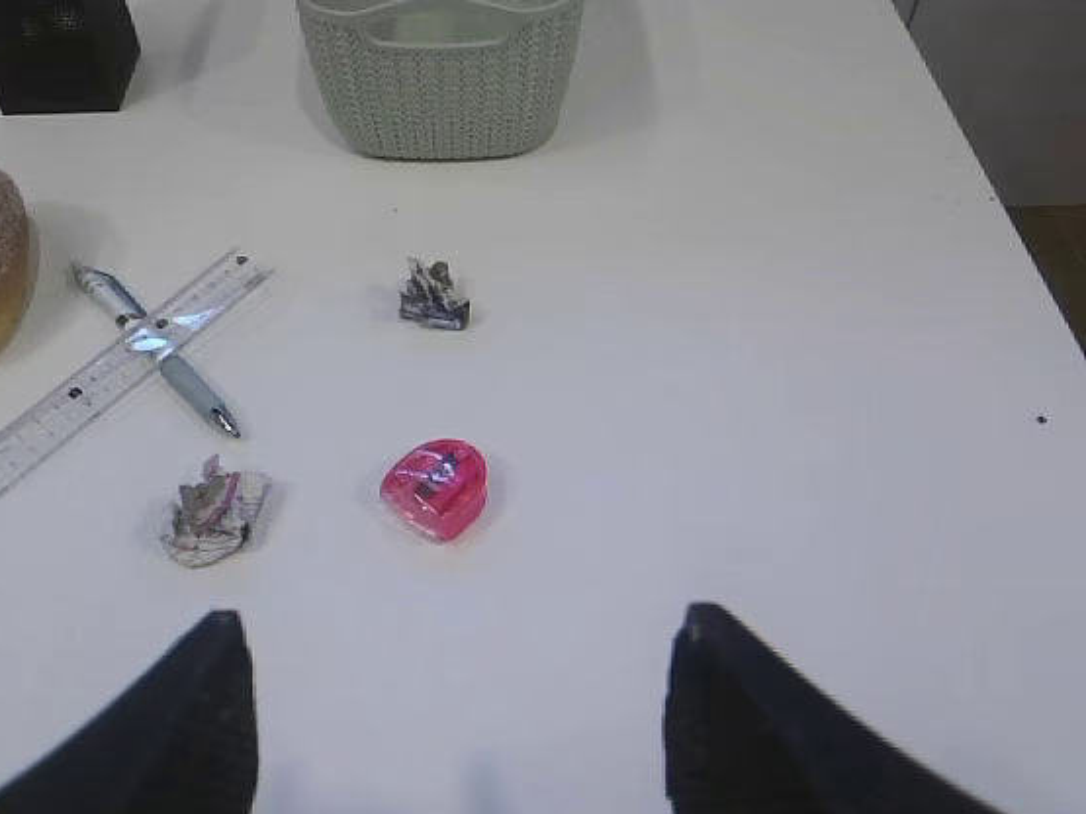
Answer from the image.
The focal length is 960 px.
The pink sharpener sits 38.1 centimetres from the camera.
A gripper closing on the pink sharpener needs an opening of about 3.9 centimetres.
